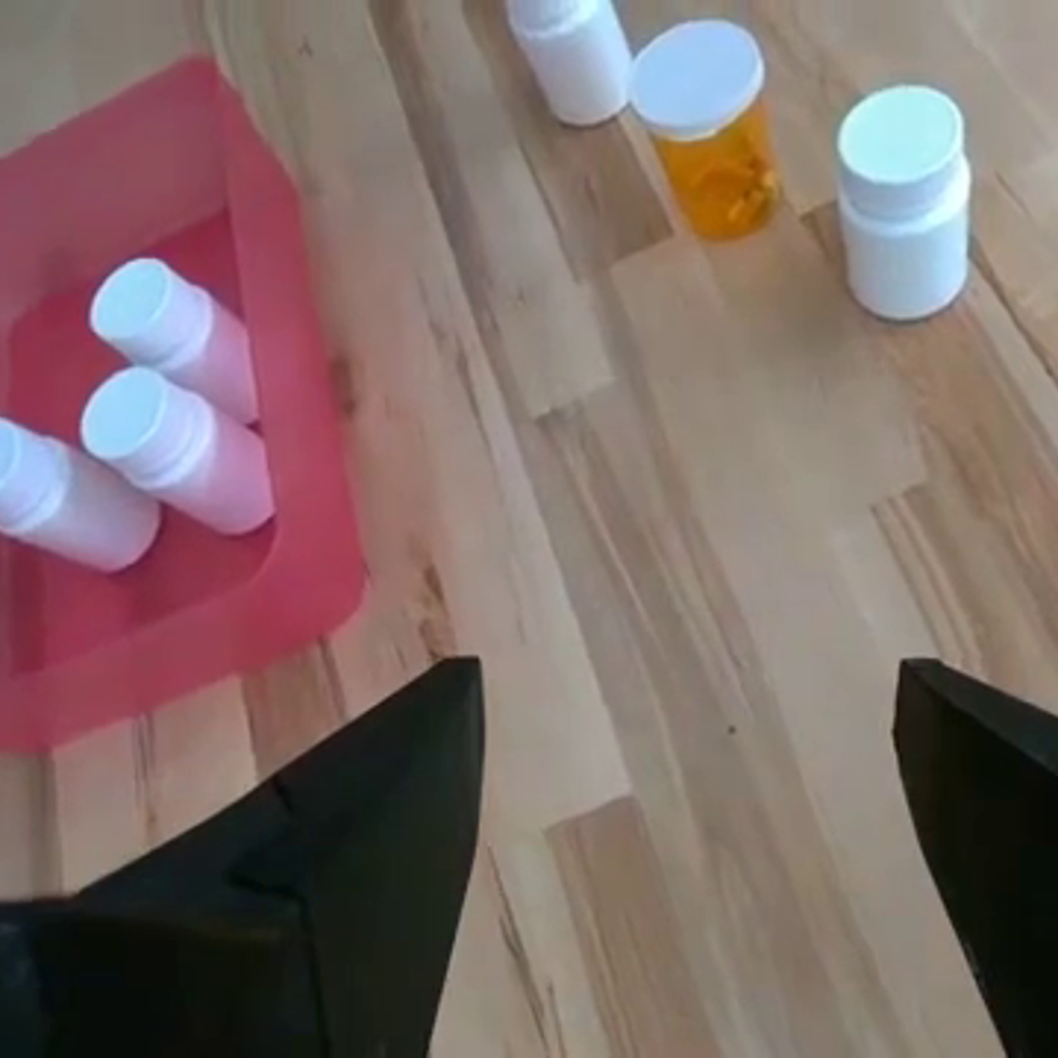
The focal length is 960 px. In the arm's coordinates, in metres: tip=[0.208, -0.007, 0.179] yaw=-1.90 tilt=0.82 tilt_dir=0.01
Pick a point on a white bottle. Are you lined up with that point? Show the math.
White bottle: at (24, 483)
Where the gripper would land if lowered vertically: (877, 837)
Offset right in the picture: about -0.278 m
Offset up in the picture: about 0.122 m
Picture right, in the arm's axes = (cos(yaw), sin(yaw)) = (cos(-1.90), sin(-1.90)) = (-0.323, -0.946)
Picture up, in the arm's axes = (-sin(yaw), cos(yaw)) = (0.946, -0.323)
Move = offset right * picture right + offset up * picture up = -0.278 * (-0.323, -0.946) + 0.122 * (0.946, -0.323) = (0.205, 0.224) m
New position = tip + move = (0.208, -0.007) + (0.205, 0.224) = (0.413, 0.217) m
Length of the move = sqrt(0.205^2 + 0.224^2) = 0.304 m
Lined up (within 0.02 m)? 0.304 >= 0.02, so no
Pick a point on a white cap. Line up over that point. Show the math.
White cap: at (697, 77)
Where the gripper would land if lowered vertically: (877, 837)
Offset right in the picture: about -0.027 m
Offset up in the picture: about 0.233 m
Picture right, in the arm's axes = (cos(yaw), sin(yaw)) = (cos(-1.90), sin(-1.90)) = (-0.323, -0.946)
Picture up, in the arm's axes = (-sin(yaw), cos(yaw)) = (0.946, -0.323)
Move = offset right * picture right + offset up * picture up = -0.027 * (-0.323, -0.946) + 0.233 * (0.946, -0.323) = (0.229, -0.050) m
New position = tip + move = (0.208, -0.007) + (0.229, -0.050) = (0.437, -0.057) m
Length of the move = sqrt(0.229^2 + (-0.050)^2) = 0.234 m
Lined up to begin with (within 0.02 m)? 0.234 >= 0.02, so no
